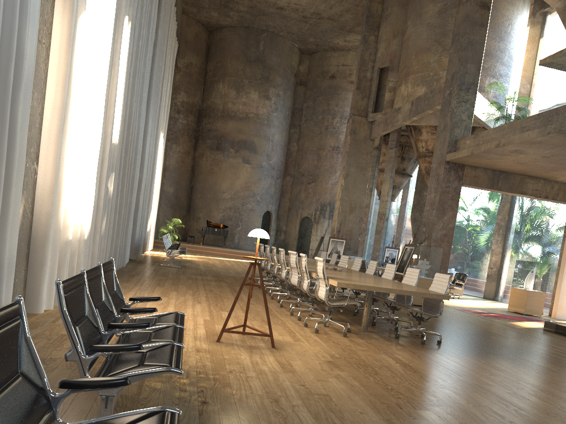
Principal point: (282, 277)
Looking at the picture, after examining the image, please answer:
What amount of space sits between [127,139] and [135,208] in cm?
407

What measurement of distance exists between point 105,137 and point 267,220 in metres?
19.3

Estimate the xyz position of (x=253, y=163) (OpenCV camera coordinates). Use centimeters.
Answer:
(-154, -593, 2527)

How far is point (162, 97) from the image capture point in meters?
15.7

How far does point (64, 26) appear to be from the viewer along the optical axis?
4870 mm

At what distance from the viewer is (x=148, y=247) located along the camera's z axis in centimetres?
1766

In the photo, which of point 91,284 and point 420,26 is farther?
point 420,26

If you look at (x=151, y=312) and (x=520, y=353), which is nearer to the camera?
(x=151, y=312)

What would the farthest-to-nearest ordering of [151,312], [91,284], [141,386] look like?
[151,312] → [141,386] → [91,284]

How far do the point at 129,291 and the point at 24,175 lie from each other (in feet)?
12.1

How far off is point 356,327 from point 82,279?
204 inches

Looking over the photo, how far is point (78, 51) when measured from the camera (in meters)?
5.20

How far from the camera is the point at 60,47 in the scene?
488 cm

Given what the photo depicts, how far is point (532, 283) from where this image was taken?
33.6m

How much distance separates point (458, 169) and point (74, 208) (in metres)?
10.4

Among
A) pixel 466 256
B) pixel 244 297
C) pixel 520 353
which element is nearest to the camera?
pixel 520 353

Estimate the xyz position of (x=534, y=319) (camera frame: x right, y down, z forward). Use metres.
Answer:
(6.62, 1.11, 12.78)

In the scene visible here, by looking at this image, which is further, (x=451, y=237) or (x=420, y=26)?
(x=420, y=26)

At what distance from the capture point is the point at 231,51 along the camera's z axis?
81.3ft

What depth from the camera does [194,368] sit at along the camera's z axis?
4.18 metres

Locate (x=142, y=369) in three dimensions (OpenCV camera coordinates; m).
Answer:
(-0.77, 0.51, 2.68)

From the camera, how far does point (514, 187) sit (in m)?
13.4

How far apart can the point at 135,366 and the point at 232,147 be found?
23440mm
